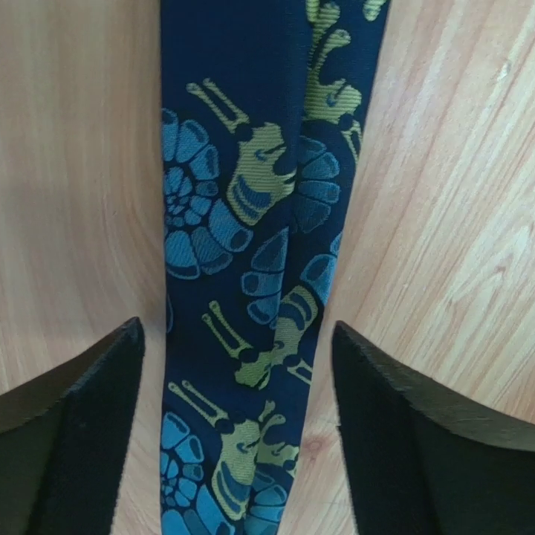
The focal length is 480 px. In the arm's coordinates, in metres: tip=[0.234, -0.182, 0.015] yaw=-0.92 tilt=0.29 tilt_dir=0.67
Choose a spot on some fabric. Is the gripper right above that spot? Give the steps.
Fabric: at (270, 62)
Where the gripper would land: (236, 333)
Offset right in the image ≈ 0.007 m
Offset up in the image ≈ 0.080 m
Image right, in the arm's axes = (cos(yaw), sin(yaw)) = (cos(-0.92), sin(-0.92)) = (0.606, -0.796)
Image up, in the arm's axes = (-sin(yaw), cos(yaw)) = (0.796, 0.606)
Move = offset right × image right + offset up × image up = 0.007 × (0.606, -0.796) + 0.080 × (0.796, 0.606) = (0.068, 0.043) m
Goal = tip + move = (0.234, -0.182) + (0.068, 0.043) = (0.302, -0.139) m
Distance to move = √(0.068² + 0.043²) = 0.080 m
Lined up (within 0.02 m)? 0.080 ≥ 0.02, so no
